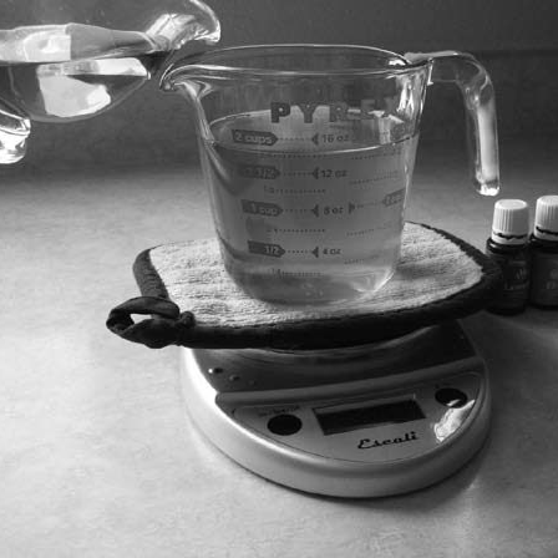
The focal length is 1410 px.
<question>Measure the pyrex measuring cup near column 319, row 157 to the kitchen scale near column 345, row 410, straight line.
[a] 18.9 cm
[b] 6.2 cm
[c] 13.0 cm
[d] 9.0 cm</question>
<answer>c</answer>
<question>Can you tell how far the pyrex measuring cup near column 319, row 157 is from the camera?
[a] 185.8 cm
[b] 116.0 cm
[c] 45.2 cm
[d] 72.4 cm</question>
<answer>d</answer>
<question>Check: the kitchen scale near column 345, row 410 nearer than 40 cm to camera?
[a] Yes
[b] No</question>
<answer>b</answer>
